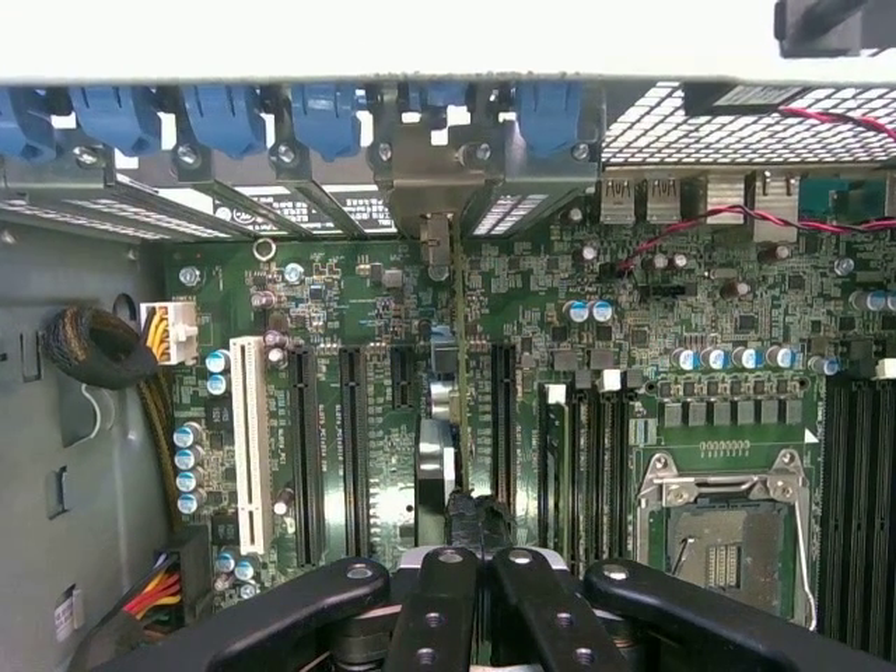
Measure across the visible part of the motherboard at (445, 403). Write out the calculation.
Physical span ≈ 27.4 cm
Edges: (175, 395), (825, 416)
Apparent span = √((825 - 175)² + (416 - 395)²) = 650 px
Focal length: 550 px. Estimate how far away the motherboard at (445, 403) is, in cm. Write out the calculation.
Depth = focal length × physical span / apparent span = 550 × 27.4 / 650 = 23.2 cm
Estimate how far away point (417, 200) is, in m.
0.134
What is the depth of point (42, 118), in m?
0.105
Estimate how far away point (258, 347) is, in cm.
21.6
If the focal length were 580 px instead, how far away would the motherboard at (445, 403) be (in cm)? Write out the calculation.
Depth = focal length × physical span / apparent span = 580 × 27.4 / 650 = 24.4 cm
